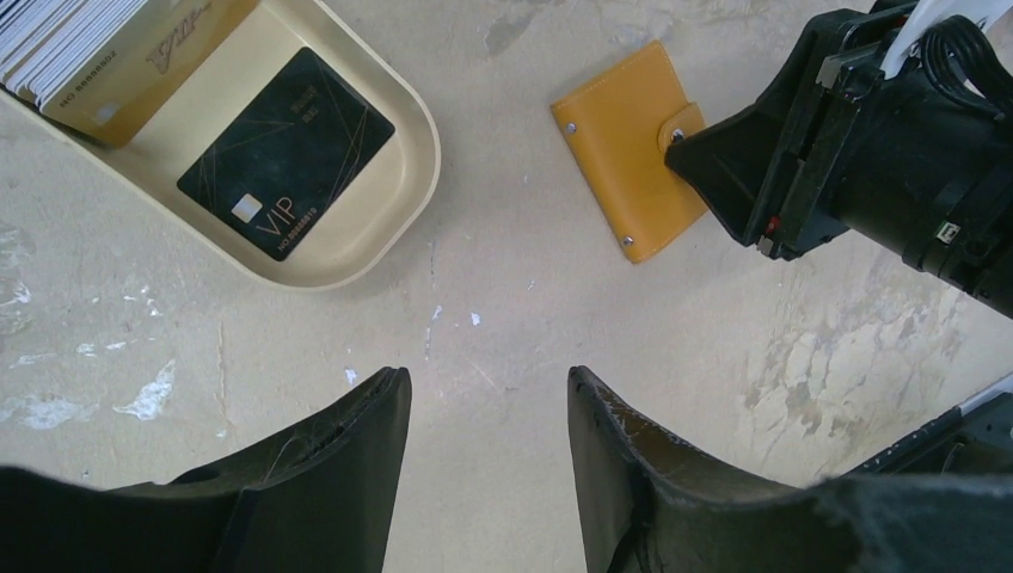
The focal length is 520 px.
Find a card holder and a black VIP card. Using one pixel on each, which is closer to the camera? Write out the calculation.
Card holder: pixel (624, 112), depth ≈ 28.3 cm
Black VIP card: pixel (304, 137), depth ≈ 23.6 cm
Compare the depths: 23.6 < 28.3
Closer to the camera: black VIP card
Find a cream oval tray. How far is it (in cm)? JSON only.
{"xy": [286, 26], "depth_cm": 22.8}
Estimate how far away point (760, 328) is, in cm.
36.0
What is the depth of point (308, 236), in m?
0.245
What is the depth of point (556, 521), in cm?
31.8
